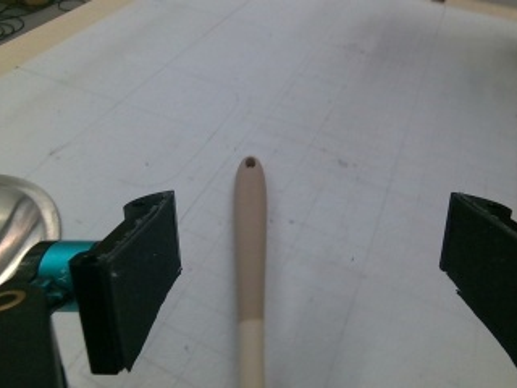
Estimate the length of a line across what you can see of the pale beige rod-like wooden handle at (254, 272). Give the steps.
Real span ≈ 1.7 cm
Opposite edges: (236, 272), (264, 272)
Apparent span = 264 - 236 = 28 px
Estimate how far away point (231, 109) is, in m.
0.326
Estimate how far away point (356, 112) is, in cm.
33.3
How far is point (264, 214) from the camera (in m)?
0.248
